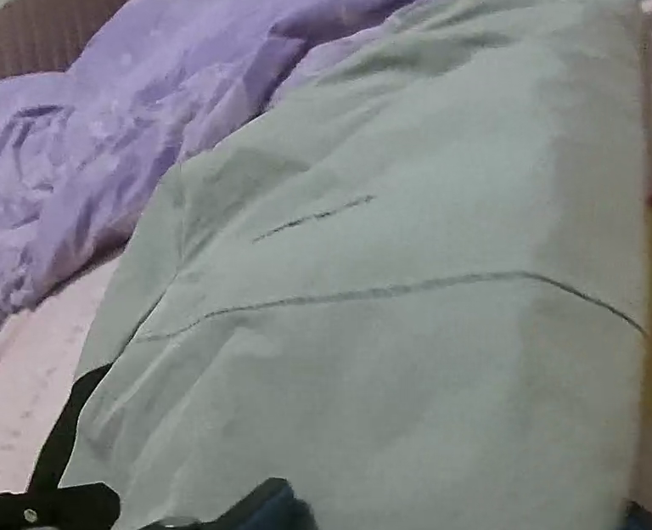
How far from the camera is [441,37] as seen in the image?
22.3 cm

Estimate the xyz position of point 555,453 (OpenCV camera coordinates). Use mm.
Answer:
(39, 32, 101)

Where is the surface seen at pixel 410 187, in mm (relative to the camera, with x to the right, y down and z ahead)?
(22, -21, 170)

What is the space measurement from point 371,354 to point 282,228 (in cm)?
7.2

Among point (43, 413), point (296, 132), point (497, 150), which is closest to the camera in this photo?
point (497, 150)

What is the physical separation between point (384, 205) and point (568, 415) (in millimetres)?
84

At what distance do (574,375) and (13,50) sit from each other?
1709 mm

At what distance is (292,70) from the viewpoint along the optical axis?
0.46m

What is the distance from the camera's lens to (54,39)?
152.4cm

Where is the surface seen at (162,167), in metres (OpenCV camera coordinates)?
(-0.136, -0.082, 0.509)

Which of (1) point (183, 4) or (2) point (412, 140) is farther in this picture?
(1) point (183, 4)

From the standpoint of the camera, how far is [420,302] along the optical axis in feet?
0.46

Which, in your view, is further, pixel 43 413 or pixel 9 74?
pixel 9 74

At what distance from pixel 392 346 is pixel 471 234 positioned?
3.2 cm

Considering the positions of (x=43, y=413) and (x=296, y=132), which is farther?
(x=43, y=413)

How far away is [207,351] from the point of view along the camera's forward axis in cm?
18.1

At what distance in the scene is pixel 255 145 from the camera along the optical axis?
24.3cm

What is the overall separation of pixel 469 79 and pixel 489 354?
10.8 centimetres

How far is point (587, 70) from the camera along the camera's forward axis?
18.0 centimetres

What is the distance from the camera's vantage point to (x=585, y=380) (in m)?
0.11

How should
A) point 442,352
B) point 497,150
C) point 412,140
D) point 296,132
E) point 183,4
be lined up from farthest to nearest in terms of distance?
point 183,4
point 296,132
point 412,140
point 497,150
point 442,352

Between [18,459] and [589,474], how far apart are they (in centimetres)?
42.2

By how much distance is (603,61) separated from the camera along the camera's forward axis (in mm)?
189
